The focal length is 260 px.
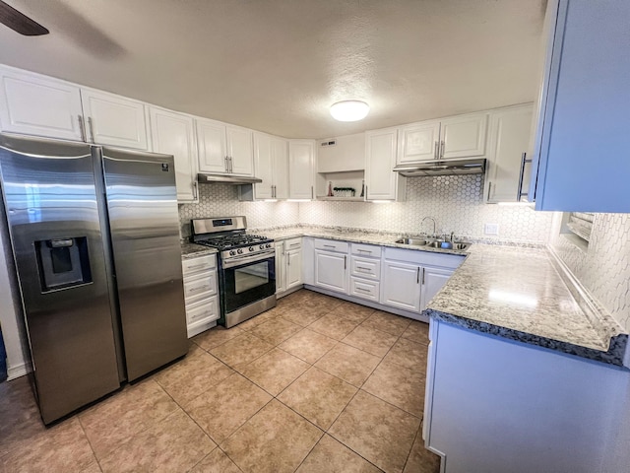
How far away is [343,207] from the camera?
13.7 ft

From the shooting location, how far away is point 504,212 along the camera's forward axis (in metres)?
2.85

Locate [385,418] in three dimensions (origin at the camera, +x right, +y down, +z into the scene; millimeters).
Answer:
(485, 1252, 1762)

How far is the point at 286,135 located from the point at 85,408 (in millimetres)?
3555

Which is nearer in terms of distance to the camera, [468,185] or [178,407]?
[178,407]

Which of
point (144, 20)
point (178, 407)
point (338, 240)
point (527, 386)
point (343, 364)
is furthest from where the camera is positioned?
point (338, 240)

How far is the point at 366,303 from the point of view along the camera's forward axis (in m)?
3.56

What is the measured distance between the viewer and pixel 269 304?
3.40 meters

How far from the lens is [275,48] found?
1.54m

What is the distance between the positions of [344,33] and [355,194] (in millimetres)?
2650

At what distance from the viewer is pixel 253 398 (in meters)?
1.94

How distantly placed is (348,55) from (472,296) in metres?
1.60

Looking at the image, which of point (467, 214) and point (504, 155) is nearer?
point (504, 155)

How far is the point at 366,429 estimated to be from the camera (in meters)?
1.68

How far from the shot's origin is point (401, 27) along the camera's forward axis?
4.37ft

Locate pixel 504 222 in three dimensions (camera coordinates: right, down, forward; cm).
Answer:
(212, -16, 286)

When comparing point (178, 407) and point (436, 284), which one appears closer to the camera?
point (178, 407)

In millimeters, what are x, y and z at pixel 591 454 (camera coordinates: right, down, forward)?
(1042, 823, 964)

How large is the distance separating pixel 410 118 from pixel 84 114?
307 centimetres

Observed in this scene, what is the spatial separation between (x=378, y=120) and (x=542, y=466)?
299 cm

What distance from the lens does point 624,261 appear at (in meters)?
0.94

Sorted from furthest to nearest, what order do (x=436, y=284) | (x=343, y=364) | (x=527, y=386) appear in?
(x=436, y=284), (x=343, y=364), (x=527, y=386)

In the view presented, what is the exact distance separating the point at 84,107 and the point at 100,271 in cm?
133
